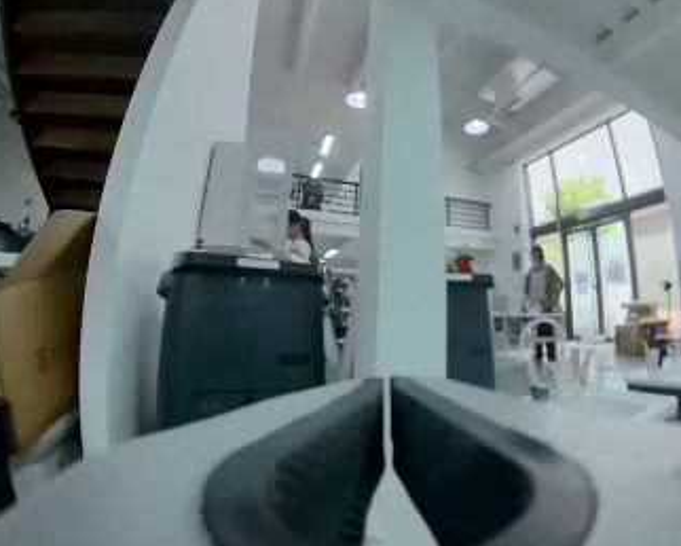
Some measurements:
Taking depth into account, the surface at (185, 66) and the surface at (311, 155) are 5385 mm apart.
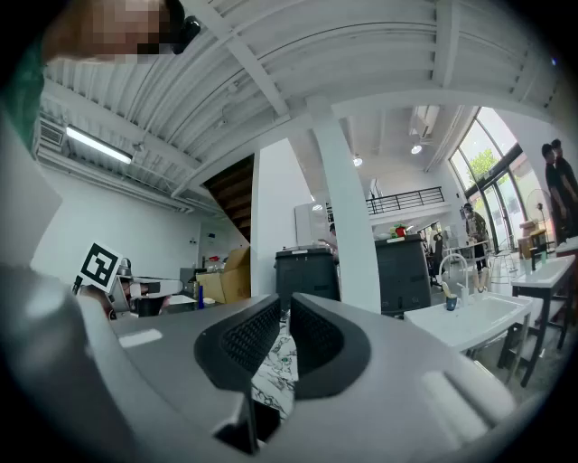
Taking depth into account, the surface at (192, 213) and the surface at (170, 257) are 1350 mm apart.
